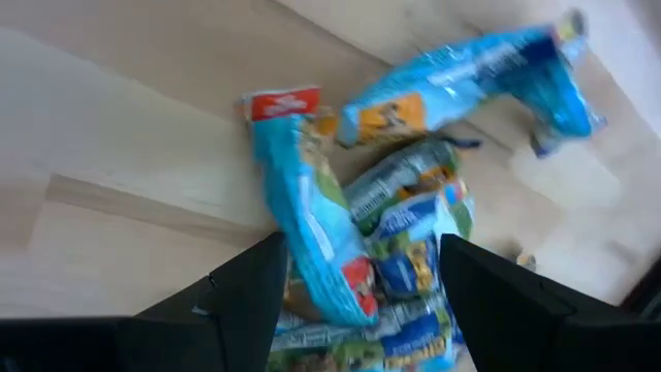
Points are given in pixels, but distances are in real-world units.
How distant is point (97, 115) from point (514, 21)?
20.2 centimetres

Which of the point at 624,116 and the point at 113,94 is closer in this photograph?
the point at 113,94

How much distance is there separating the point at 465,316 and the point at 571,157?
0.223m

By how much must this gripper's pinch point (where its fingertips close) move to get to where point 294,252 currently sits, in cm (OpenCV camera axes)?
(-2.6, 0.7, 2.9)

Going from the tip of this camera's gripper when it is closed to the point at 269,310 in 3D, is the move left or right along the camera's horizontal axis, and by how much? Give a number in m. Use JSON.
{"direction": "left", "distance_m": 0.026}

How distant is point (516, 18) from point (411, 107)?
0.310 ft

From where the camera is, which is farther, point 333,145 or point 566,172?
point 566,172

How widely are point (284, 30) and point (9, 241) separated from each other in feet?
0.446

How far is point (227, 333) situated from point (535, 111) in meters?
0.154

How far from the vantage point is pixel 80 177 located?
0.129 metres

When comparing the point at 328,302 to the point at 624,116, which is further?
the point at 624,116

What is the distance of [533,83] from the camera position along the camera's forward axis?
13.3 centimetres

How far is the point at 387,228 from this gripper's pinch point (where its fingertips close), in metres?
0.045

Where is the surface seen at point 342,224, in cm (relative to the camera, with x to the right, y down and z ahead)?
(0.4, 1.5, 14.4)

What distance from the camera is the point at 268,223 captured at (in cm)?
17.1

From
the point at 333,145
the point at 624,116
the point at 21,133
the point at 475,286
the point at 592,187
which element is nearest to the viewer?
the point at 475,286

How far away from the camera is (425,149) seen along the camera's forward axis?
164 millimetres

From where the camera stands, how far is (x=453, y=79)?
0.470 feet

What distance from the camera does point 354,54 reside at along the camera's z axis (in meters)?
0.151

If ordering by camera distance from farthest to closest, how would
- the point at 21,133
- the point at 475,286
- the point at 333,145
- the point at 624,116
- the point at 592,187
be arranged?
the point at 592,187 > the point at 624,116 > the point at 333,145 > the point at 21,133 > the point at 475,286

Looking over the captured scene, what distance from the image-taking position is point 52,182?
4.98 inches

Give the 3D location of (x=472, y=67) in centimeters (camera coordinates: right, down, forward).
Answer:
(5.9, -5.1, 14.0)

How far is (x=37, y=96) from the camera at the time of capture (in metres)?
0.114

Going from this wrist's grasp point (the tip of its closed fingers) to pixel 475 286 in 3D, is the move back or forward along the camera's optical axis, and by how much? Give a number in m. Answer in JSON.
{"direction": "back", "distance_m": 0.027}

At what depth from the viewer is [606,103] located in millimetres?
237

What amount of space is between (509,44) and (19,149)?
0.185 meters

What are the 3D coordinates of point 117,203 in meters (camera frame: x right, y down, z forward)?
(-0.090, 0.006, 0.139)
